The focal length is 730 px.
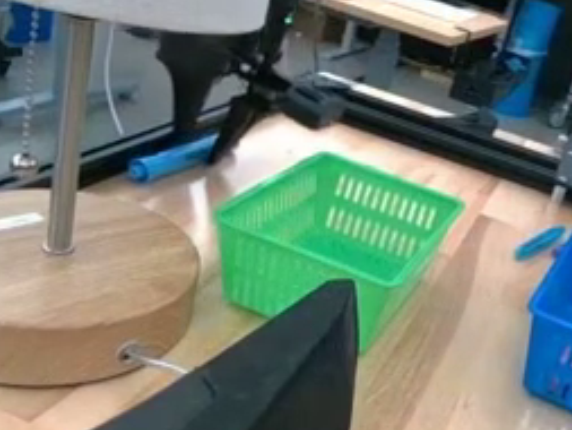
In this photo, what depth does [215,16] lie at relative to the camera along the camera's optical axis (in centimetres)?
31.0

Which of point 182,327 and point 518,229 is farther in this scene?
point 518,229

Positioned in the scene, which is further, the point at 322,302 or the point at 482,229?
the point at 482,229

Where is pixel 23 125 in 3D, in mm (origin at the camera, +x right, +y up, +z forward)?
(-982, 348, 3078)

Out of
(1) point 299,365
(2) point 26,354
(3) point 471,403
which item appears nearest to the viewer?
(1) point 299,365

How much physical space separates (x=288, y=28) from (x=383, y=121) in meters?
0.266

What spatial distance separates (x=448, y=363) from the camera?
426mm

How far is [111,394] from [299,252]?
0.374 ft

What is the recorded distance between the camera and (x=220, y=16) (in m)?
0.312

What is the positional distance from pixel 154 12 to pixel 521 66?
4.469 meters

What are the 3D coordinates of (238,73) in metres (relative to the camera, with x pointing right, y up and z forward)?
(-0.034, 0.108, 0.575)

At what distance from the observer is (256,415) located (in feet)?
0.223

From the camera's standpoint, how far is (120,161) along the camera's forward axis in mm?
579

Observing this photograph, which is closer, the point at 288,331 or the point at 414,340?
the point at 288,331

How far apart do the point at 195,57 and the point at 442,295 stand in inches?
10.14

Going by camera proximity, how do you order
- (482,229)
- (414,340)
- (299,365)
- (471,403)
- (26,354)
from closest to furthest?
1. (299,365)
2. (26,354)
3. (471,403)
4. (414,340)
5. (482,229)

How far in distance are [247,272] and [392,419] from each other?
0.119 m

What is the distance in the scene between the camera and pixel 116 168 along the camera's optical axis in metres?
0.575

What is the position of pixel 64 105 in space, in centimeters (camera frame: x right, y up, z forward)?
(-10.0, 5.2, 36.8)

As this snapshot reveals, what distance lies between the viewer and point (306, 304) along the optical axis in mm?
98

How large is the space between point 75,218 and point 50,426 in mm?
133

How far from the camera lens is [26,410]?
35.0 cm

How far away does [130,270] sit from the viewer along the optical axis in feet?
1.317
